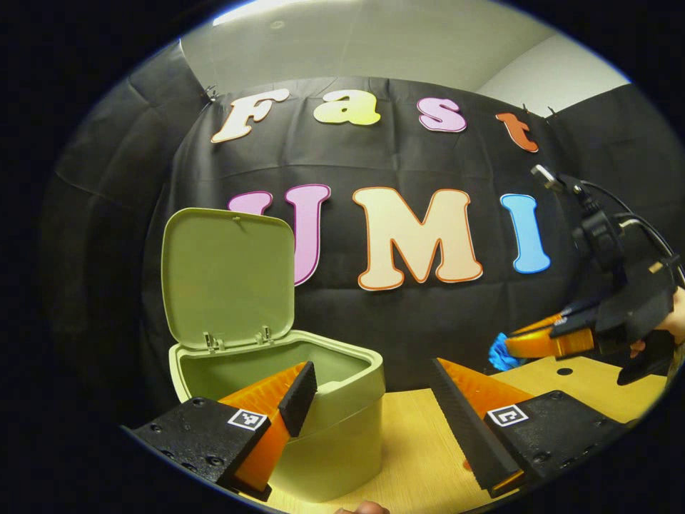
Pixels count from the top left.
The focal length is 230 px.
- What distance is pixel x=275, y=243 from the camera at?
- Close to 0.31 m.
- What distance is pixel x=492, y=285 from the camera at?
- Close to 0.52 m.
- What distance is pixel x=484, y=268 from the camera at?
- Close to 0.54 m.
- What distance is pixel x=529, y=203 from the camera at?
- Close to 0.55 m.
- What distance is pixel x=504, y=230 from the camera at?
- Close to 0.55 m.
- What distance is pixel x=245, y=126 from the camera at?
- Close to 0.61 m.
